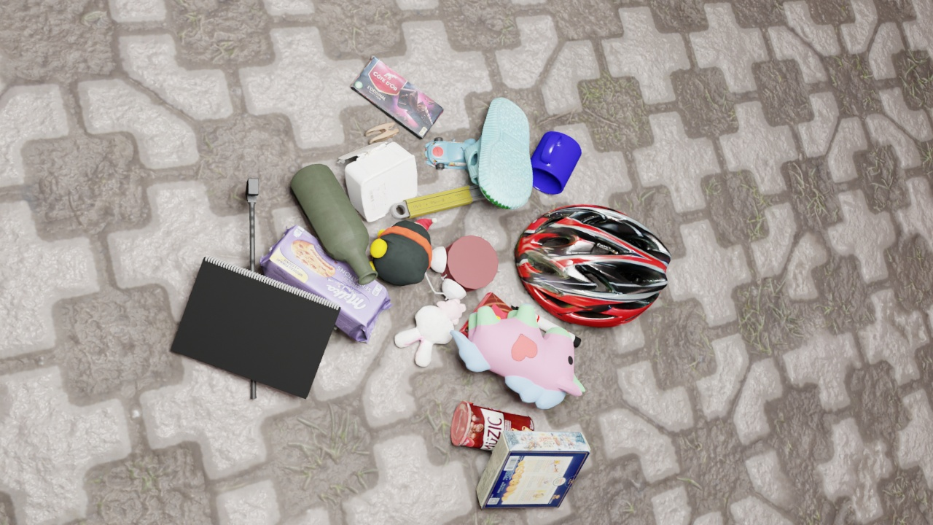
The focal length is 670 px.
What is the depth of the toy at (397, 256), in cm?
108.5
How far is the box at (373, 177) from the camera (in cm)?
109.8
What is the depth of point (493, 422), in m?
1.06
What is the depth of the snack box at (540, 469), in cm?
107.4
